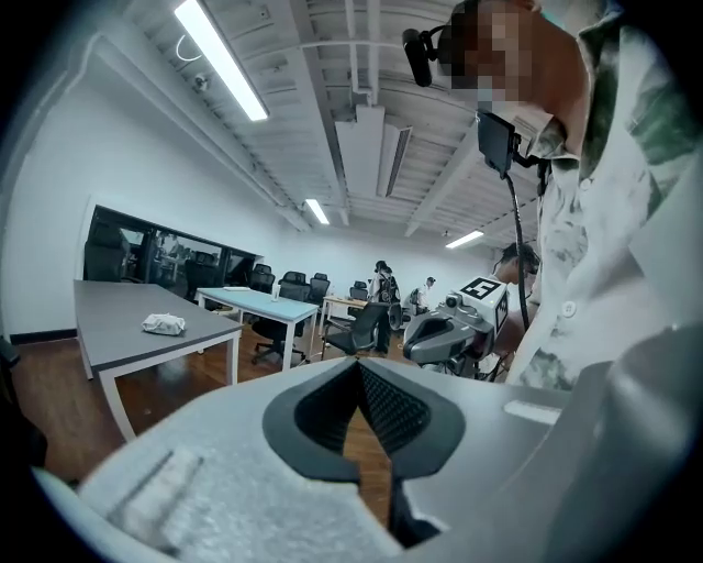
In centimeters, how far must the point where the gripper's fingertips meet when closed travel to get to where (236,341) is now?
102.3

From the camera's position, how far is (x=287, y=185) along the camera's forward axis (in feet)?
10.17

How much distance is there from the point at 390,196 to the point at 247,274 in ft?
11.99

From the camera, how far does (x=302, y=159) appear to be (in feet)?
7.48

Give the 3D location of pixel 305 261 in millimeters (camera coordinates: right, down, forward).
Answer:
(-1261, -469, 4354)

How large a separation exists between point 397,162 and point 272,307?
6.883 ft

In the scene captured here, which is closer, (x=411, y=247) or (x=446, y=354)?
(x=446, y=354)

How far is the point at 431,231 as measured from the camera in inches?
164.64

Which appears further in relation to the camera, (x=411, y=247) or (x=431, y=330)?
(x=411, y=247)

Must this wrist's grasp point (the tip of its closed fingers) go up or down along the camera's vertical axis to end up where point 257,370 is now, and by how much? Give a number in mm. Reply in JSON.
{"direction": "down", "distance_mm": 911}

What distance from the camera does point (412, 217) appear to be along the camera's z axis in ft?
11.69

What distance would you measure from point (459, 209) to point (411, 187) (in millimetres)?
1181

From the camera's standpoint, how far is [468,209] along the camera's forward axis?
2.75 meters

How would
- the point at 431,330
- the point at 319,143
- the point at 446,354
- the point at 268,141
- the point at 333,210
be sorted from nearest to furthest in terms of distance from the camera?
the point at 446,354
the point at 431,330
the point at 319,143
the point at 268,141
the point at 333,210

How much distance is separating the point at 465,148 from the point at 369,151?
104.7cm

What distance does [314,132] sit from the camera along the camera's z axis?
1395 millimetres

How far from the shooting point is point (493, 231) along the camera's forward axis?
2.84 meters

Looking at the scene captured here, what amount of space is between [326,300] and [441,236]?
3466mm

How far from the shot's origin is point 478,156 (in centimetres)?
121.6

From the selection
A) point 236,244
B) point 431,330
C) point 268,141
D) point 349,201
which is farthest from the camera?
point 349,201

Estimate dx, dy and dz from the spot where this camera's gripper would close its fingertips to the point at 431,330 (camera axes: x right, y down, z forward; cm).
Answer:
(11.6, 2.9, 13.1)

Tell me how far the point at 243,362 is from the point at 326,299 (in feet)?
5.77

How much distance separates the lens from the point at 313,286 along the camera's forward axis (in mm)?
3972

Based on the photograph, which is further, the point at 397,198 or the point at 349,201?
the point at 349,201

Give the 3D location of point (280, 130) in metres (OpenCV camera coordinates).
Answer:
(-0.955, -1.967, 1.655)

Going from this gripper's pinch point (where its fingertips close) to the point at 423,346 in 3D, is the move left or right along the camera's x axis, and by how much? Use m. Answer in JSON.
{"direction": "right", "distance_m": 0.079}

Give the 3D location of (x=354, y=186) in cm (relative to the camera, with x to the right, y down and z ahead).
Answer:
(2.3, -142.5, 236.7)
